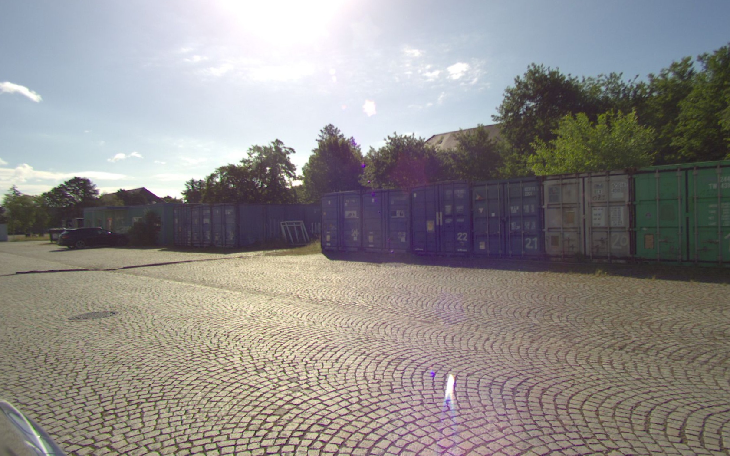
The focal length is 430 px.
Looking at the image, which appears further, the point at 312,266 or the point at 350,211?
the point at 350,211

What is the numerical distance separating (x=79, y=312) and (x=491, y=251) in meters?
11.3

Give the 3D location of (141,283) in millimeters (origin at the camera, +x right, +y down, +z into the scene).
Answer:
(-5873, 1412, 11621)

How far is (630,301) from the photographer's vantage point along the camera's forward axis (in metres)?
6.98

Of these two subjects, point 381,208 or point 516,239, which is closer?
point 516,239

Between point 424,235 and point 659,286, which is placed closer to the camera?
point 659,286

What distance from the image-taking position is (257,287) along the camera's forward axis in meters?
10.2

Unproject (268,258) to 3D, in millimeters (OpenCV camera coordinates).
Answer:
(-3952, 1214, 17966)

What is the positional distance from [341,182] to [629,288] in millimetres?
47668

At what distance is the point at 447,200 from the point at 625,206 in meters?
5.63

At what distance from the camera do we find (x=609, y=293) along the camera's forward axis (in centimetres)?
761

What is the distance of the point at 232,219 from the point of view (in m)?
24.6

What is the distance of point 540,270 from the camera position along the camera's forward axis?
10.9m

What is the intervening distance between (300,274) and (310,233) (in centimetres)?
1643

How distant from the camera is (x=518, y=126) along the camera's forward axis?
119 ft

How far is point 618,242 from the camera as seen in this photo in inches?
462

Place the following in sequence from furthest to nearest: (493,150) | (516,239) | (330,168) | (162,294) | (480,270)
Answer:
(330,168)
(493,150)
(516,239)
(480,270)
(162,294)

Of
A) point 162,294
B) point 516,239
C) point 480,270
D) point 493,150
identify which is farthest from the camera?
point 493,150

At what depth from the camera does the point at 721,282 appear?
8.19 meters

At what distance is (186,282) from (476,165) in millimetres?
28629

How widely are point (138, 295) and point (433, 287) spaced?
6.21m

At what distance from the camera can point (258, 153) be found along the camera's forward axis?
62951 mm

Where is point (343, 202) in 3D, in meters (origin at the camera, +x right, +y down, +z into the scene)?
(-0.94, -1.06, 18.75)
